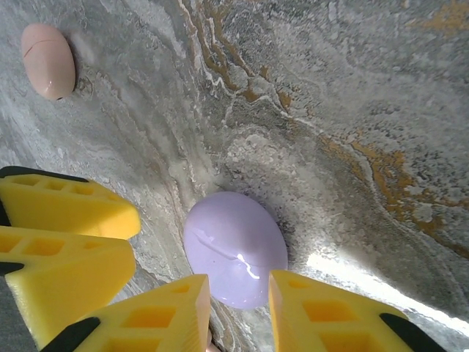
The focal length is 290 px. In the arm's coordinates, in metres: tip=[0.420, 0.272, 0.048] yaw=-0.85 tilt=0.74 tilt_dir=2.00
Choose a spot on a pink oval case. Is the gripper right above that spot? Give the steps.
Pink oval case: at (48, 60)
Going straight down, the gripper lands at: (259, 269)
Offset right in the image ≈ -0.166 m
Offset up in the image ≈ 0.087 m
Image right, in the arm's axes = (cos(yaw), sin(yaw)) = (cos(-0.85), sin(-0.85)) = (0.660, -0.751)
Image up, in the arm's axes = (-sin(yaw), cos(yaw)) = (0.751, 0.660)
Move = offset right × image right + offset up × image up = -0.166 × (0.660, -0.751) + 0.087 × (0.751, 0.660) = (-0.044, 0.182) m
New position = tip + move = (0.420, 0.272) + (-0.044, 0.182) = (0.376, 0.454) m
Distance to move = √((-0.044)² + 0.182²) = 0.187 m
Lined up (within 0.02 m)? 0.187 ≥ 0.02, so no
